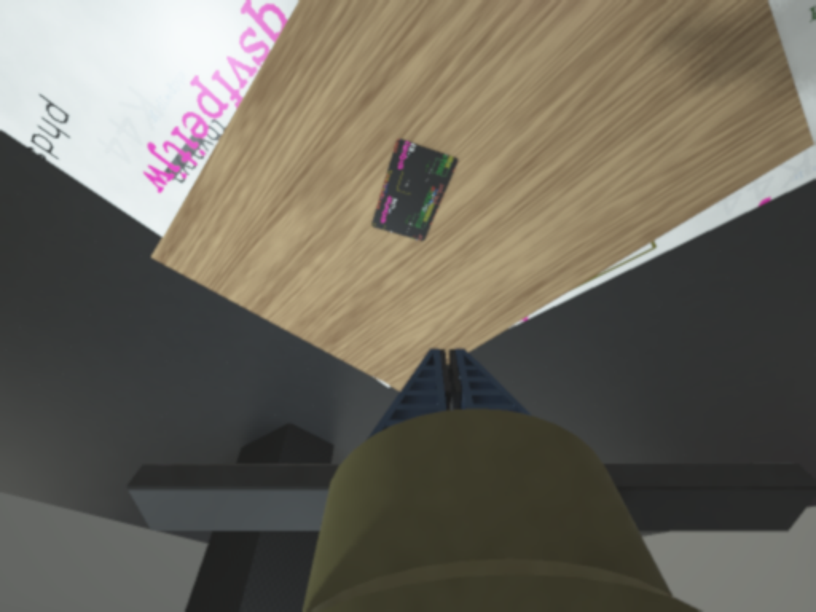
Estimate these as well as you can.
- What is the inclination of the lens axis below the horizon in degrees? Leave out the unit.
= 46
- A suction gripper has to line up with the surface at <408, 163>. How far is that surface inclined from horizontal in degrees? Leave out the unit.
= 0
